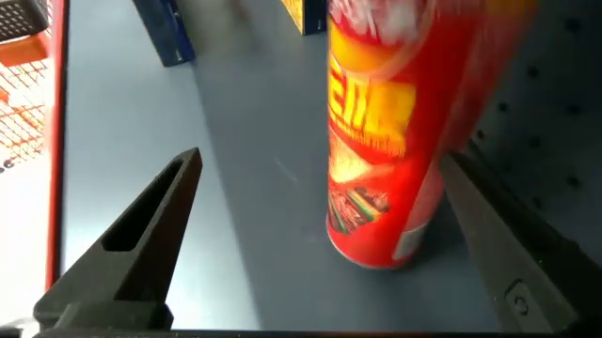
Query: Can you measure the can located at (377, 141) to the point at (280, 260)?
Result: Approximately 0.147 metres.
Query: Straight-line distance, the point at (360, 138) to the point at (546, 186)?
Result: That's roughly 0.120 metres.
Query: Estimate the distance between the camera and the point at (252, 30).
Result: Close to 0.359 metres.
